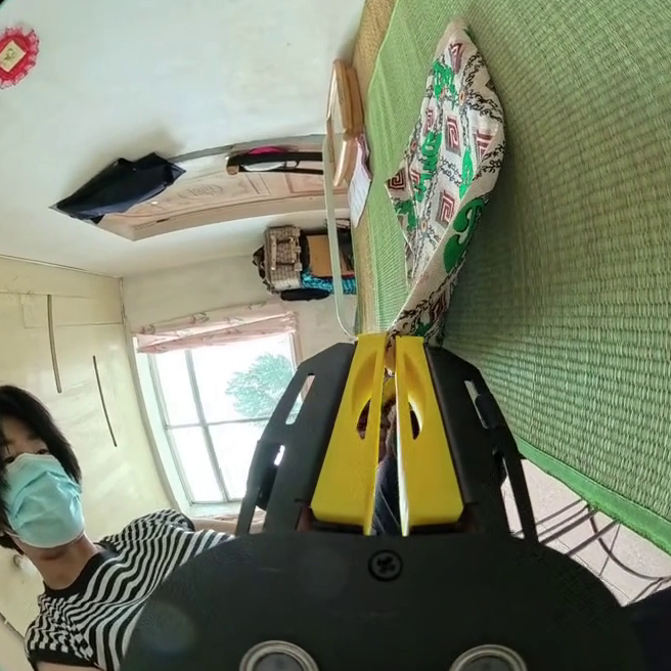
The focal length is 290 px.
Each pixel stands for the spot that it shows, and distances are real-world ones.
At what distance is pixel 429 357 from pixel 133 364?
3.698 m

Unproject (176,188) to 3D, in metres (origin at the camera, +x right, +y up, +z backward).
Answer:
(-0.954, 0.836, -1.432)

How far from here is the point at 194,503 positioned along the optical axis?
3.372 m

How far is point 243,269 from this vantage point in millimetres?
2888

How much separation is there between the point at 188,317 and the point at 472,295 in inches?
124.86

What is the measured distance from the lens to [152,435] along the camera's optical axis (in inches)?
118.28

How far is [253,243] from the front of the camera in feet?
8.702

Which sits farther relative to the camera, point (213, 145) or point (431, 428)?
point (213, 145)

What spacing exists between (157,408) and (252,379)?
4.464ft

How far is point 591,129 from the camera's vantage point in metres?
0.094

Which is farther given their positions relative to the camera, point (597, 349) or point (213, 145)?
point (213, 145)

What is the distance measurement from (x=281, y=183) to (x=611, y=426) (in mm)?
1937

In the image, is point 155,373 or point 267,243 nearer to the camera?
point 267,243

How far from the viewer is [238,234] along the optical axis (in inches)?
92.47

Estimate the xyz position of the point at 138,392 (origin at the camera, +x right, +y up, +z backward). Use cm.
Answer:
(-233.5, -63.0, -294.9)

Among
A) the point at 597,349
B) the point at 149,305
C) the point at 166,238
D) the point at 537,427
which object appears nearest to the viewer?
the point at 597,349

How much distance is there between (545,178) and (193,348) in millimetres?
3240

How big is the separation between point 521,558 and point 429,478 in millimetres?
30

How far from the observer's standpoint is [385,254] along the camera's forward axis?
0.640 meters

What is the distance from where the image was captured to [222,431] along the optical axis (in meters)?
3.227

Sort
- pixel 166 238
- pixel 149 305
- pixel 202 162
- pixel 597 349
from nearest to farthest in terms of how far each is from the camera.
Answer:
1. pixel 597 349
2. pixel 202 162
3. pixel 166 238
4. pixel 149 305

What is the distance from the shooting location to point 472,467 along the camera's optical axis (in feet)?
0.205

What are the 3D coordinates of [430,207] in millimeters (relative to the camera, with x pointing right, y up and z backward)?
(119, 170, -340)
